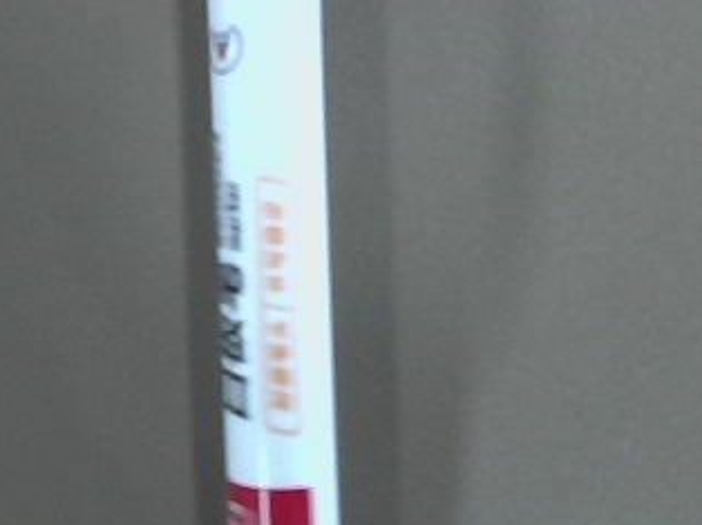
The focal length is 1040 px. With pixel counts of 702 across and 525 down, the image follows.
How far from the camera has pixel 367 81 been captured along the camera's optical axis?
0.149 metres

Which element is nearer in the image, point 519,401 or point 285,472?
point 285,472

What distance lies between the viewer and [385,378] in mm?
153

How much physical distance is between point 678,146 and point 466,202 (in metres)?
0.032

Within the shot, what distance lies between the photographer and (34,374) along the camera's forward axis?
14.6 cm

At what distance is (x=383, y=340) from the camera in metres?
0.152

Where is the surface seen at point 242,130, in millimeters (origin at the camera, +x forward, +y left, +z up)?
(133, 14, 17)

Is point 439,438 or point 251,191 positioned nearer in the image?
point 251,191

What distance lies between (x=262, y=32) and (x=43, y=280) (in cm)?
4.8

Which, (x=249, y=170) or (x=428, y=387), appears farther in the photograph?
(x=428, y=387)

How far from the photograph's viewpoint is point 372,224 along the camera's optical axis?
0.495ft

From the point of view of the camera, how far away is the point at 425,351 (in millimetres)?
153

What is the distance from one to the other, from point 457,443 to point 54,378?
0.193 feet

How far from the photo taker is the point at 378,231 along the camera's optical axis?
151 millimetres

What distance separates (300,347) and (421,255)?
0.088 feet

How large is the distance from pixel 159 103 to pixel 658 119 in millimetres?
72

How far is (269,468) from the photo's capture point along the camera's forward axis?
0.443 feet

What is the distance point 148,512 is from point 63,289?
1.36 inches

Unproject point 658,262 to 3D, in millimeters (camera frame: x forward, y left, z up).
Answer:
(157, -44, 0)

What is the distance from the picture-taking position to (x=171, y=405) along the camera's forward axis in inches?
5.86

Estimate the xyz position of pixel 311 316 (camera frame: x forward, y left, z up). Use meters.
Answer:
(0.136, 0.005, -0.007)
